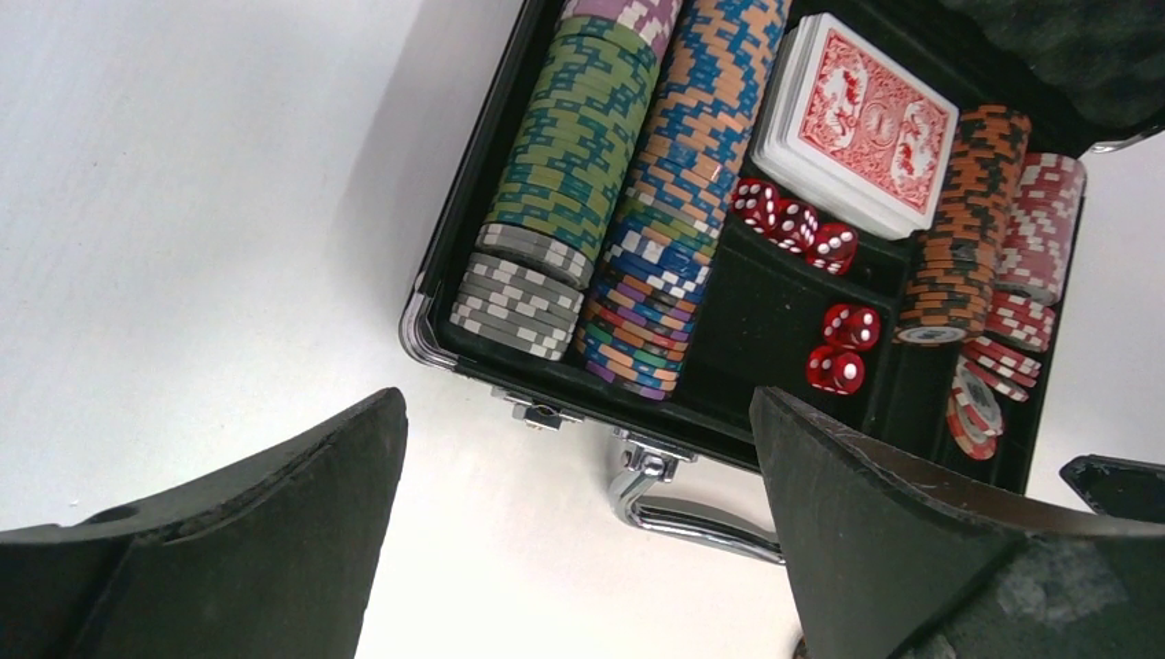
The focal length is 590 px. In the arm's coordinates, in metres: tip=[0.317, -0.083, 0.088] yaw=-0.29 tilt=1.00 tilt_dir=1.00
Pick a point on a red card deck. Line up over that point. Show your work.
Red card deck: pixel (857, 124)
Where the gripper would land: (527, 394)
Error right in the image ≈ 0.146 m
Error up in the image ≈ 0.112 m
Image right, in the arm's axes = (cos(yaw), sin(yaw)) = (cos(-0.29), sin(-0.29)) = (0.958, -0.286)
Image up, in the arm's axes = (-sin(yaw), cos(yaw)) = (0.286, 0.958)
Move = error right * image right + error up * image up = 0.146 * (0.958, -0.286) + 0.112 * (0.286, 0.958) = (0.172, 0.066) m
New position = tip + move = (0.317, -0.083) + (0.172, 0.066) = (0.489, -0.017) m
Length of the move = sqrt(0.172^2 + 0.066^2) = 0.184 m
Already lined up (within 0.02 m)? 0.184 >= 0.02, so no
